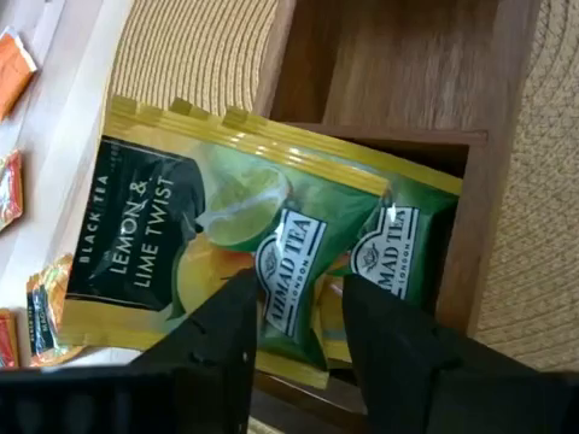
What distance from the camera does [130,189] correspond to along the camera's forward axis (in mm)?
108

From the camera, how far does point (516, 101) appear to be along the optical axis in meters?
0.102

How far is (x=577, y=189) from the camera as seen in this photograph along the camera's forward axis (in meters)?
0.133

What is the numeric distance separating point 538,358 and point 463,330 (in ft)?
0.177

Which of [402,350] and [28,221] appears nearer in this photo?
[402,350]

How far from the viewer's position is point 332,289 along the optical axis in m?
0.109

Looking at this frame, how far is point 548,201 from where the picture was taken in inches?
5.35

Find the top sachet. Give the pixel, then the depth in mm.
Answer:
[180,230], 111 mm

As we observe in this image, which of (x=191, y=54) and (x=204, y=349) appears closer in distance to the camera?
(x=204, y=349)

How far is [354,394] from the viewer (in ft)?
0.355

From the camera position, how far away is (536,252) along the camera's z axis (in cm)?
13.5

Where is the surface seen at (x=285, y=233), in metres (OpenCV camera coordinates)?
(-0.001, 0.005, 0.109)

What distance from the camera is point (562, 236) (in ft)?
0.435

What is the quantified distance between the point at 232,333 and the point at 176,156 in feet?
0.202

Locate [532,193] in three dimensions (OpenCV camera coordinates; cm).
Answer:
(8.4, -0.8, 13.9)

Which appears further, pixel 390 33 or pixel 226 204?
pixel 390 33

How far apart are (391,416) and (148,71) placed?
0.789ft

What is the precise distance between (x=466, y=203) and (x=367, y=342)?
0.045 metres
